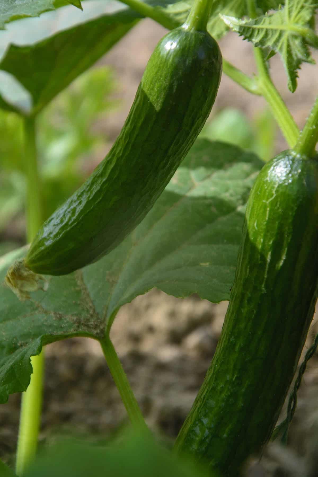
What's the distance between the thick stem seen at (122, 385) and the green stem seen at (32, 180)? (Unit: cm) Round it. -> 21
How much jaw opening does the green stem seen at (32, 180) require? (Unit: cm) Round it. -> 1
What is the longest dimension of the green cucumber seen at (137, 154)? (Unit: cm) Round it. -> 15
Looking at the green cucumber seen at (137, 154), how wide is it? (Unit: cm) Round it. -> 3
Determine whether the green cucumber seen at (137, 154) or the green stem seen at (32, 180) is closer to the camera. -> green cucumber
